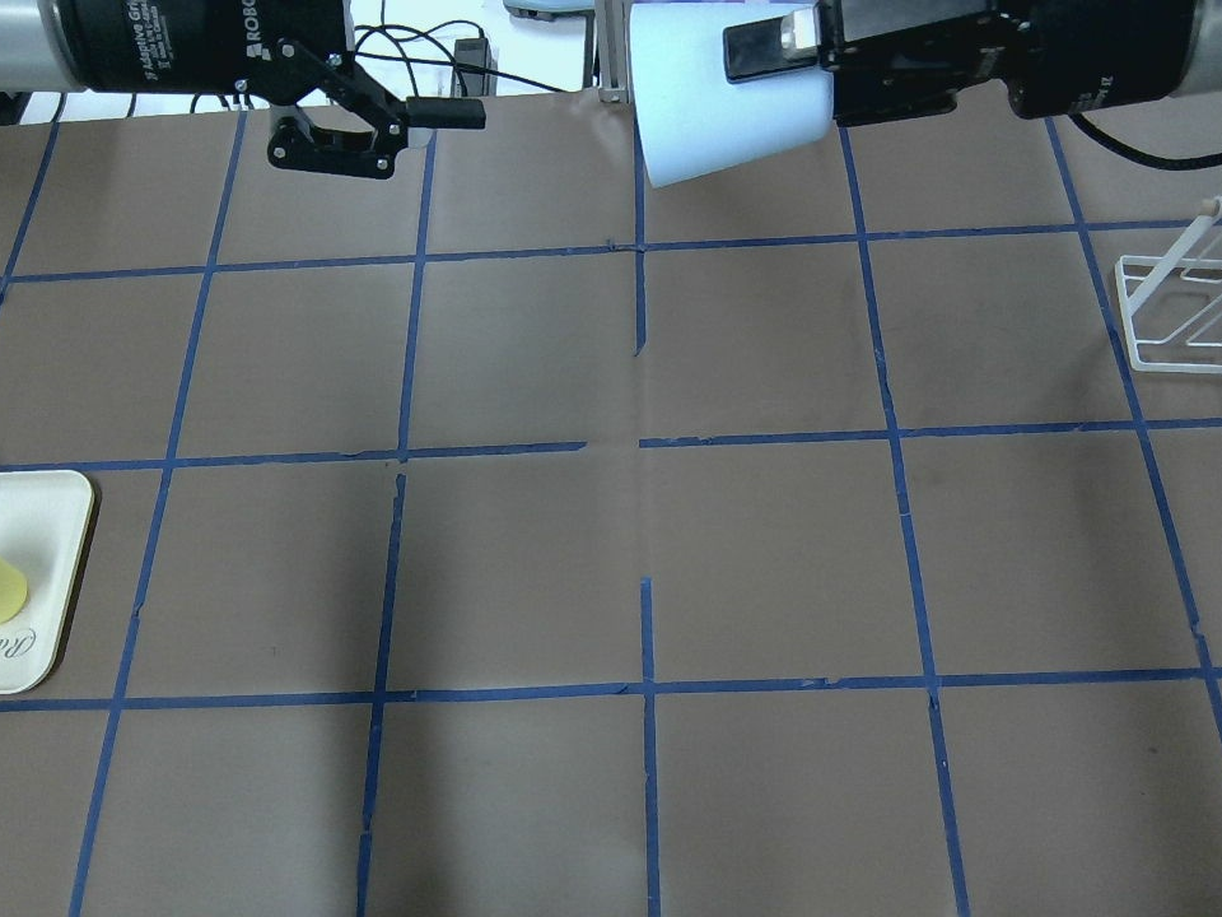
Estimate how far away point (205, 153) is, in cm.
107.4
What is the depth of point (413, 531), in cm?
86.1
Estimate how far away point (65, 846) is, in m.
0.76
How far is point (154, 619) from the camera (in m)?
0.83
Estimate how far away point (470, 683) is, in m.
0.80
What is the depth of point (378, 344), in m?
0.95
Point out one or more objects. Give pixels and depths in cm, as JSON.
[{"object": "cream serving tray", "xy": [33, 520], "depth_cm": 88.0}]
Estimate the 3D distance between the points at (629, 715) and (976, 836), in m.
0.30
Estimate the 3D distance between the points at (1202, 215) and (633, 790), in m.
0.70
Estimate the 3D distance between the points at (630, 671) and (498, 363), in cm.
34.9
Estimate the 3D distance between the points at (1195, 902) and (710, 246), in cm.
73.7
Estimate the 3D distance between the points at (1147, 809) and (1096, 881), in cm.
7.4
